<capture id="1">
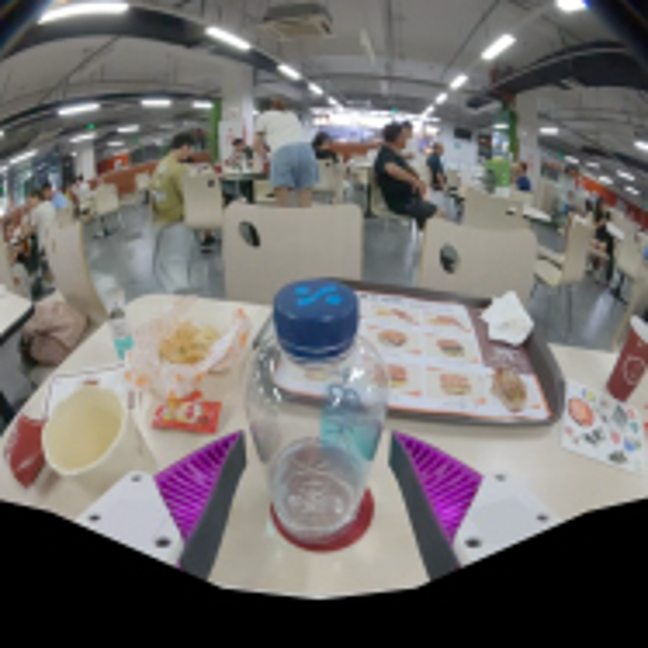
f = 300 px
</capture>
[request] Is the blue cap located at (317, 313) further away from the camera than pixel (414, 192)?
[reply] No.
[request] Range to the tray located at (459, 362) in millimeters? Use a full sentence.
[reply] Seen from the camera, the tray located at (459, 362) lies at a depth of 383 millimeters.
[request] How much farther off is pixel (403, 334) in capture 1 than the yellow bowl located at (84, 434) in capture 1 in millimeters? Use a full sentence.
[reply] The camera's distance to pixel (403, 334) in capture 1 is greater than its distance to the yellow bowl located at (84, 434) in capture 1 by 241 millimeters.
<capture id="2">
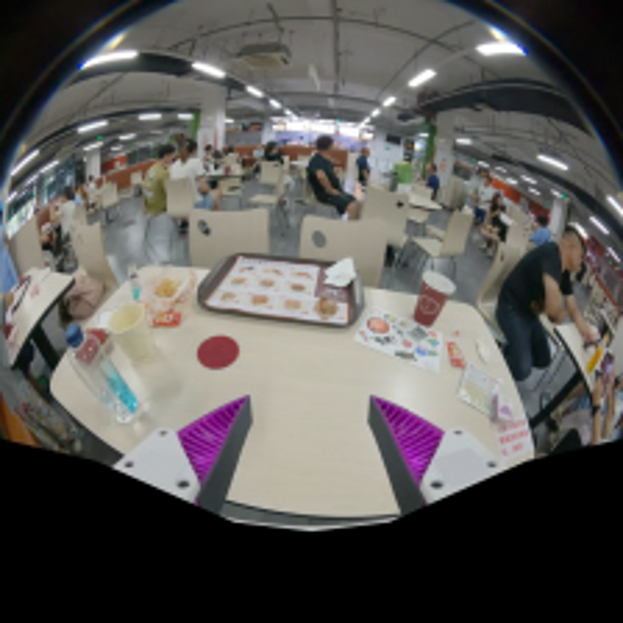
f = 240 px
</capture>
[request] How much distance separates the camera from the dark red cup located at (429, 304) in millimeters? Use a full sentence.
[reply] The range from the camera to the dark red cup located at (429, 304) is 543 millimeters.
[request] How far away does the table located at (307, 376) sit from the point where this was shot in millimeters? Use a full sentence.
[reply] The table located at (307, 376) sits 445 millimeters from the camera.
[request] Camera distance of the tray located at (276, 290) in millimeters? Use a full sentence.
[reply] Looking through the camera, the tray located at (276, 290) is about 638 millimeters away.
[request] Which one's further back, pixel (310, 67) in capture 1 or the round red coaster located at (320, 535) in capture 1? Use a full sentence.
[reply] Measured from the camera, the farther of pixel (310, 67) in capture 1 and the round red coaster located at (320, 535) in capture 1 is pixel (310, 67) in capture 1.
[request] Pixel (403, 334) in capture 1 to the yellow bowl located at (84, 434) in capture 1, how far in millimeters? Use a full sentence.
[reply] The vector from pixel (403, 334) in capture 1 to the yellow bowl located at (84, 434) in capture 1 has a length of 420 millimeters.
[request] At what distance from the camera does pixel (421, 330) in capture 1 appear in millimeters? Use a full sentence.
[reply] Pixel (421, 330) in capture 1 sits 442 millimeters from the camera.
